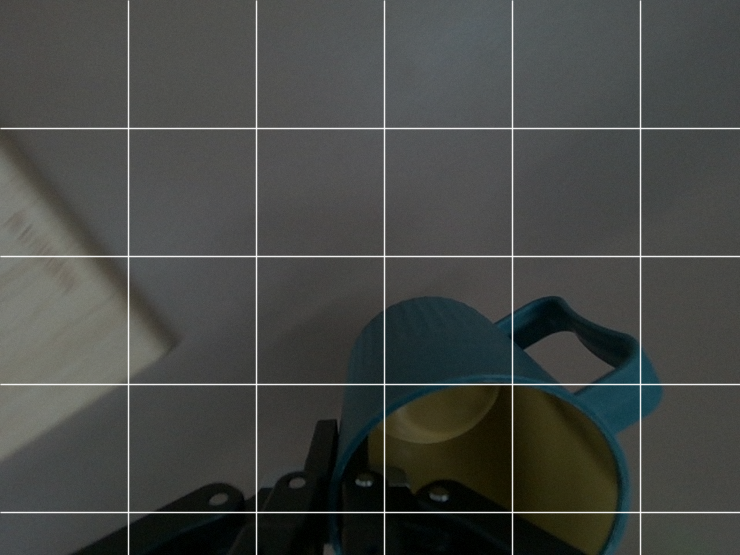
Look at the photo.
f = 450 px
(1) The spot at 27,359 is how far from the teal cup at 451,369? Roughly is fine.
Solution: 41 centimeters.
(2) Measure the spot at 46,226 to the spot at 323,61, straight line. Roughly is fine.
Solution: 25 centimeters.
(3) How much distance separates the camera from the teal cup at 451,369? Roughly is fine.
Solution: 12 centimeters.
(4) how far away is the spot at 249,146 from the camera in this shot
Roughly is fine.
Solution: 35 centimeters.
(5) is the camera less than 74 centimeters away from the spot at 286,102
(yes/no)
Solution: Yes.
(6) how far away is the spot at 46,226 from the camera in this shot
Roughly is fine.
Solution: 35 centimeters.
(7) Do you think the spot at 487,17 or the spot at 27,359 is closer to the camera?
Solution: The spot at 487,17.
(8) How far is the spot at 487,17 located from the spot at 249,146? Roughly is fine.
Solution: 20 centimeters.
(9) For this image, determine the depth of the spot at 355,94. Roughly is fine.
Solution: 34 centimeters.
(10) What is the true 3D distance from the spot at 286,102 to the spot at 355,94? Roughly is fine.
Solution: 5 centimeters.
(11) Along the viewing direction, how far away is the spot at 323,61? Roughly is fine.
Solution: 34 centimeters.
